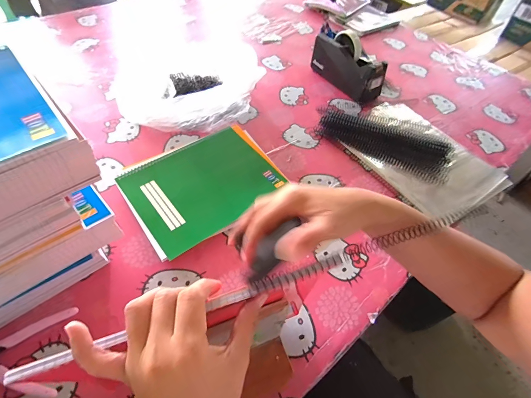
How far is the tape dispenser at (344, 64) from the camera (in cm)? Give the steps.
Endpoints: (315, 37), (382, 86)
True size ≈ 21.3 cm
Apparent size = √((382 − 315)² + (86 − 37)²) = 83 px
Focal length ≈ 300 px
Depth = focal length × true size / apparent size = 300 × 21.3 / 83 = 77.0 cm
